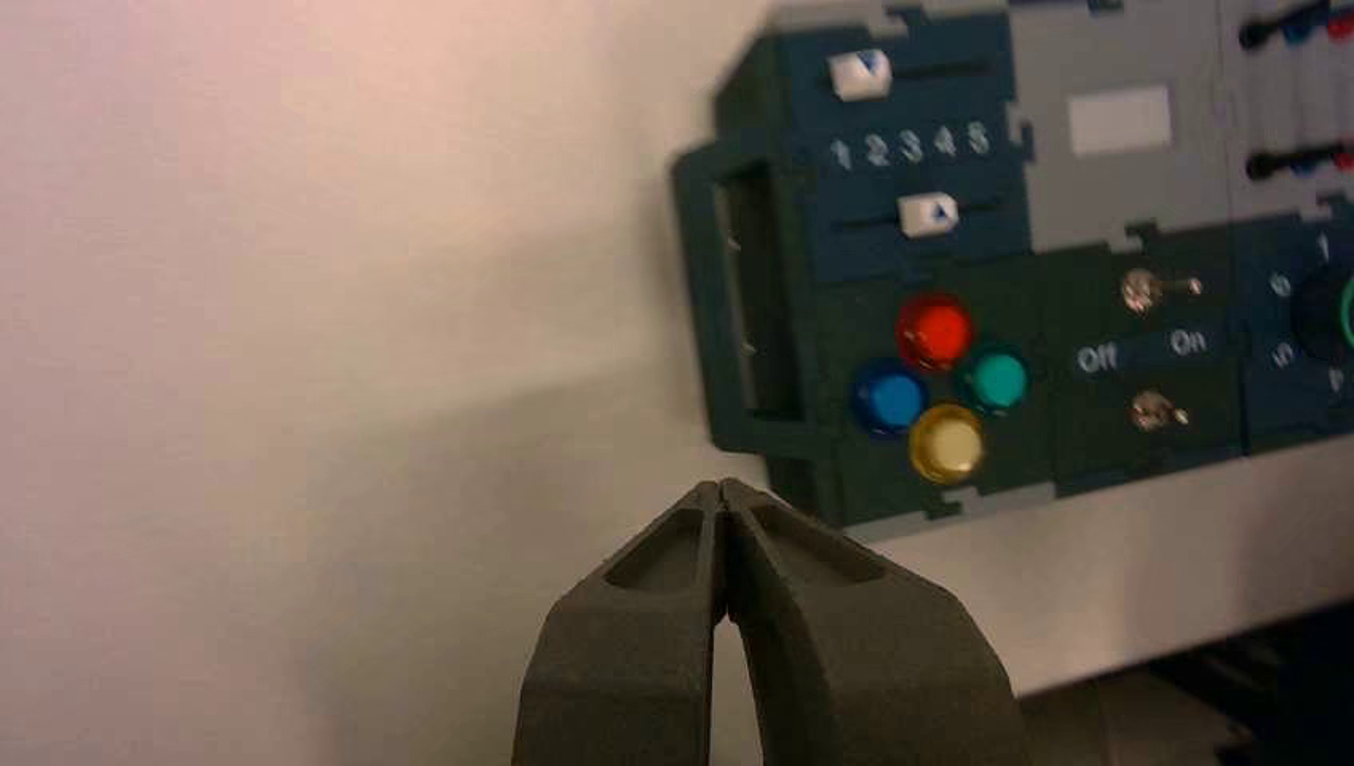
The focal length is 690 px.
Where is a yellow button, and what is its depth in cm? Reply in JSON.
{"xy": [947, 442], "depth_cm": 28.3}
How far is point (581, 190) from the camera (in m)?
0.332
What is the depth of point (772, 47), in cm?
26.3
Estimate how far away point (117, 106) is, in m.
0.301
